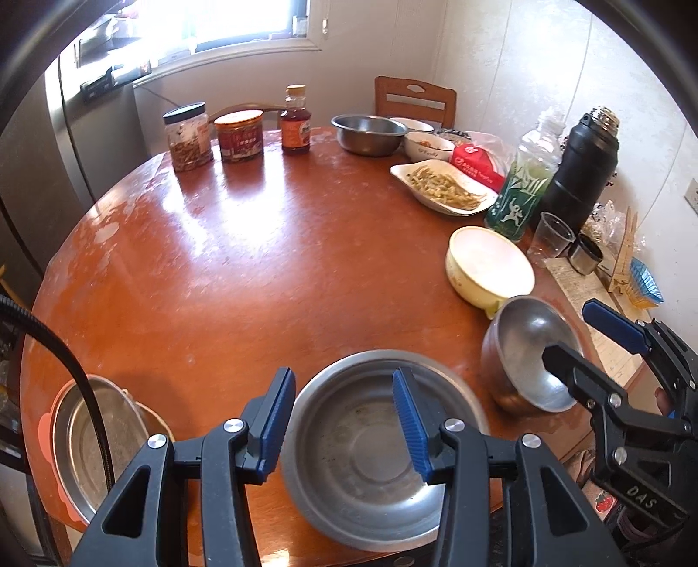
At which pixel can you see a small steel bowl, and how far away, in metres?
(369,133), 0.439 metres

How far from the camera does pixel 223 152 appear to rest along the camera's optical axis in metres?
0.441

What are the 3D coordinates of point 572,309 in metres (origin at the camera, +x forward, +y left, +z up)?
(0.298, -0.344, -0.008)

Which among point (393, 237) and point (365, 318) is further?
point (393, 237)

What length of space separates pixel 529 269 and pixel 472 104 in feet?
3.652

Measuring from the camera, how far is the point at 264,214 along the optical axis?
1.157 feet

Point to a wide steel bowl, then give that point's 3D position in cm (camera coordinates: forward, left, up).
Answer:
[371,458], at (18.3, -1.9, -12.1)

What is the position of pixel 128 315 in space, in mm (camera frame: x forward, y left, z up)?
(235, 254, -14)

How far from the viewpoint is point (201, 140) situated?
41.4cm

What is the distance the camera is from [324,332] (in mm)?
250

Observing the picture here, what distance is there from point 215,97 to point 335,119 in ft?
3.025

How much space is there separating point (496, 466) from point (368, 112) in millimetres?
1531

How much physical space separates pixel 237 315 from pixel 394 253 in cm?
19.7

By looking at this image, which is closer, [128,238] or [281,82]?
[128,238]

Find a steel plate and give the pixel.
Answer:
[87,436]

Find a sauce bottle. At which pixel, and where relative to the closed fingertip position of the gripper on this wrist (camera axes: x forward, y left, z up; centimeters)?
(295,120), offset (29.1, 9.7, 38.8)

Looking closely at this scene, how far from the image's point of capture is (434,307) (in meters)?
0.278

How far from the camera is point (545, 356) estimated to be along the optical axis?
105mm

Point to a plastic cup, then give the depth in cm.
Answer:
(552,233), 28.7 cm

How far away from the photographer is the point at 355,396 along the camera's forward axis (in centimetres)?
20.2

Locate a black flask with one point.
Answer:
[580,175]

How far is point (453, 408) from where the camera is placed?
0.183m

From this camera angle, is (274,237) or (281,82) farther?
(281,82)
